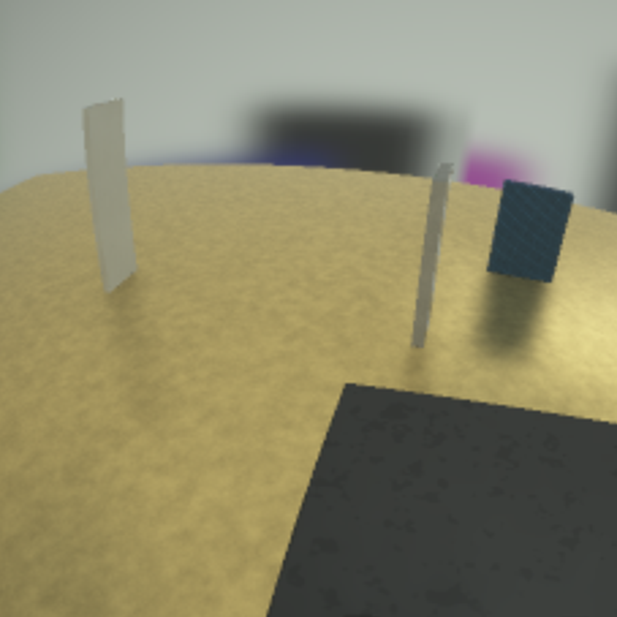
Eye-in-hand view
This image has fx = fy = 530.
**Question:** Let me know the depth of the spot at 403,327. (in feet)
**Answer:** ~6.6 feet

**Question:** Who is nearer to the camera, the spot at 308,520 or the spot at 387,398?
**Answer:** The spot at 308,520

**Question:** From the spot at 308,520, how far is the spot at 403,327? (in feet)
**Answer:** ~6.1 feet

